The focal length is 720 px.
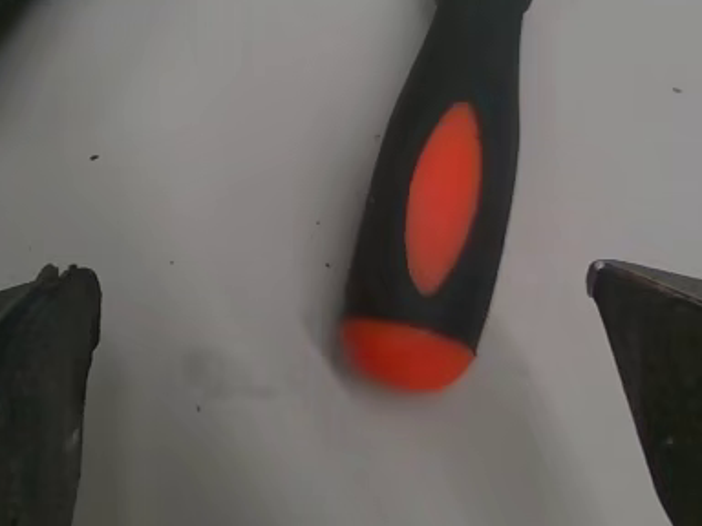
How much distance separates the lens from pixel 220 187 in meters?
0.133

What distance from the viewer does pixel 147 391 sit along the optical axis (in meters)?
0.121

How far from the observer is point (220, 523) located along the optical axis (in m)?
0.116

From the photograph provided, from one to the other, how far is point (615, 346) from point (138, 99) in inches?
3.81

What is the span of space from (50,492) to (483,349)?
0.075 metres

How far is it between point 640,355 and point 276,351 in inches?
2.32

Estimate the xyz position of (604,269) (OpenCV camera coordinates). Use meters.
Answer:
(0.034, 0.001, 0.099)

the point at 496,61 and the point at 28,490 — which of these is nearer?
the point at 28,490

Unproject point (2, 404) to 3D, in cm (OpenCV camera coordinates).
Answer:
(-3.2, 1.3, 6.4)

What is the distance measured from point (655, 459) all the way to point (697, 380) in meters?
0.015

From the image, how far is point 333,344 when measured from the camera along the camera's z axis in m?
0.126

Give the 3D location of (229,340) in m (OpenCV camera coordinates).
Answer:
(-0.021, 0.013, 0.125)

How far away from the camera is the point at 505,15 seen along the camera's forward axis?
0.134 meters

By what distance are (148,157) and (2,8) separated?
40 millimetres

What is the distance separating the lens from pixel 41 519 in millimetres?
72

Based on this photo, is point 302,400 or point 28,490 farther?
point 302,400

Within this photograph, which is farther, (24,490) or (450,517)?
(450,517)

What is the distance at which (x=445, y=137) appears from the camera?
122 mm

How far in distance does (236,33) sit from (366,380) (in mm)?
75

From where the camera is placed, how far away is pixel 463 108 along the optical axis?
0.124 metres

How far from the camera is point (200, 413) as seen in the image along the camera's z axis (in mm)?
121
